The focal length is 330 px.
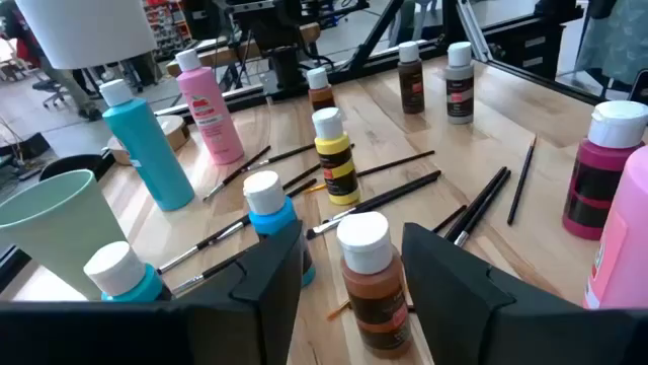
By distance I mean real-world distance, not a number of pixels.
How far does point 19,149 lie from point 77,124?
2.878ft

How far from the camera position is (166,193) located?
0.40 meters

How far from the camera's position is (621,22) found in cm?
167.0

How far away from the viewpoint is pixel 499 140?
1.222ft

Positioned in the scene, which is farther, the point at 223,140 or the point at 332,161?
the point at 223,140

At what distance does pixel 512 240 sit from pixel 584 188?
0.201ft

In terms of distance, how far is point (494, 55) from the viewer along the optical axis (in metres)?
0.72

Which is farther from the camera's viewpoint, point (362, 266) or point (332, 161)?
point (332, 161)

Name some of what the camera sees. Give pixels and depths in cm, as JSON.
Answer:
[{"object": "brown bottle", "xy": [371, 281], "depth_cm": 17.5}]

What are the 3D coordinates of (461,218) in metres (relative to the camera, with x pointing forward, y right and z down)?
(0.282, 0.116, 0.029)

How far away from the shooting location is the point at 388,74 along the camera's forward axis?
672 mm

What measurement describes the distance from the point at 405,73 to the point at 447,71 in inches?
2.80

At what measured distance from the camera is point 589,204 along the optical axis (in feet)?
0.76

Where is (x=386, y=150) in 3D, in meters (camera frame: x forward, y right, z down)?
(0.412, 0.075, -0.043)

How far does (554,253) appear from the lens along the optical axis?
0.24 meters

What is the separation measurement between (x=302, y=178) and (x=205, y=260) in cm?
15.0

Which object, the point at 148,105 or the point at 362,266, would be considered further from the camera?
the point at 148,105

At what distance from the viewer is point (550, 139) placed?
13.86 inches
